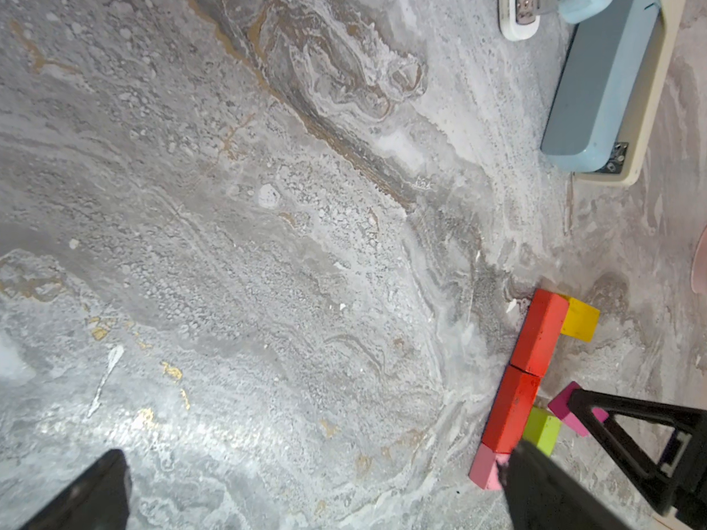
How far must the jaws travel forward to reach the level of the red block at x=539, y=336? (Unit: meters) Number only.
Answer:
0.162
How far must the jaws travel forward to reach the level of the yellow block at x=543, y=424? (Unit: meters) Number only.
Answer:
0.157
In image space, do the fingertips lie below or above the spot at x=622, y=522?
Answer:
above
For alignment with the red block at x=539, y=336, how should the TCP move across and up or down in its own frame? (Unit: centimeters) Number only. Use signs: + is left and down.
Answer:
-16.4, 9.8
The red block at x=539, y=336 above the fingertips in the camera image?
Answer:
yes
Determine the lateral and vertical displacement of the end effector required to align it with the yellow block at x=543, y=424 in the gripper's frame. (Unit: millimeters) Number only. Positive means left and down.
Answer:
-185, 180
